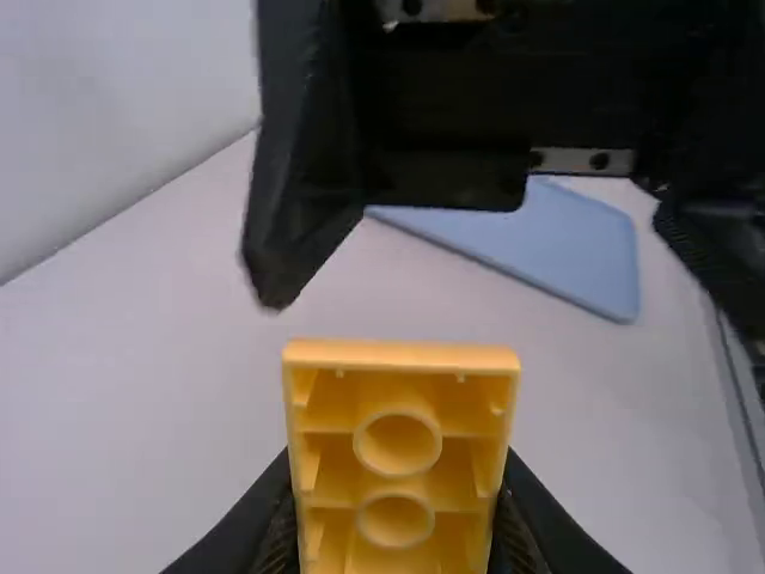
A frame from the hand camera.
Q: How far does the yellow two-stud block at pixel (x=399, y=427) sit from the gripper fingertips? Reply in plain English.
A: The straight-line distance between the gripper tips and the yellow two-stud block at pixel (x=399, y=427) is 2.2 cm.
